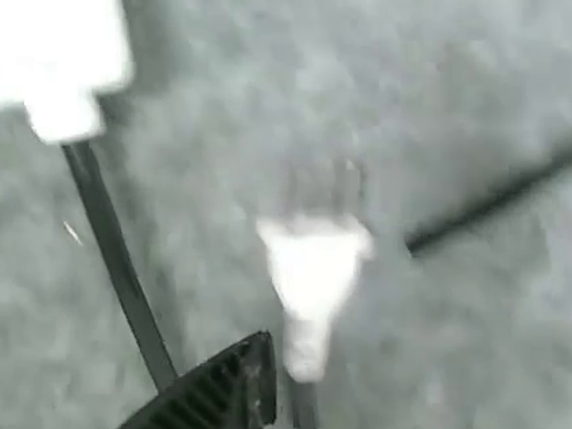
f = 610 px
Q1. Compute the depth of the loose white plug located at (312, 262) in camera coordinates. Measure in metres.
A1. It's about 0.146m away.

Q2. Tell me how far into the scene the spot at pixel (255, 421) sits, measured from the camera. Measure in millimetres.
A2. Roughly 118mm.

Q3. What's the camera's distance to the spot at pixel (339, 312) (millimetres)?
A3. 159mm or so.

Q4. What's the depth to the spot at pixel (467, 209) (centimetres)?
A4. Roughly 15.9cm from the viewpoint.

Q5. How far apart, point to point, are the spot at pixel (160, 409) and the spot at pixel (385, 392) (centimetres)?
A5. 8.8cm

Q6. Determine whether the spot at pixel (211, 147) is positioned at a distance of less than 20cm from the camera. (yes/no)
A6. Yes.

